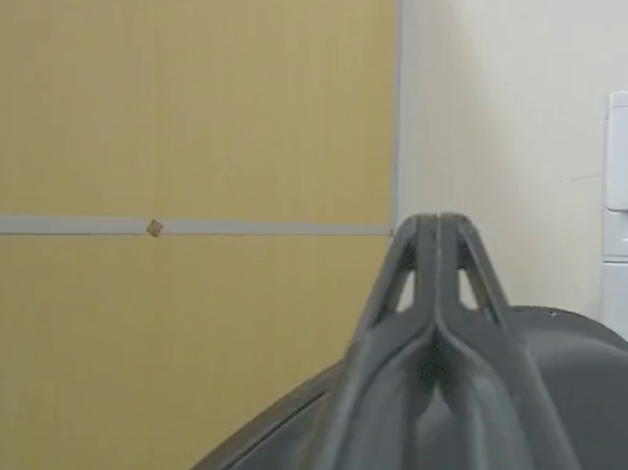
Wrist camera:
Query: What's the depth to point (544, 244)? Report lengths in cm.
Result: 99.9 centimetres.
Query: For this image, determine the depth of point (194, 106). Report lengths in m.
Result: 0.896 metres.
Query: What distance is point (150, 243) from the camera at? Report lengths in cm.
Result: 85.3 centimetres.
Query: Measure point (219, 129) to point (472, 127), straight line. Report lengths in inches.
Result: 18.1 inches.
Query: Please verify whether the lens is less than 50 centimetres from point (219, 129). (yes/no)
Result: No.
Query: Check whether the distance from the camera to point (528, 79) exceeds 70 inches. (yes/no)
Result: No.
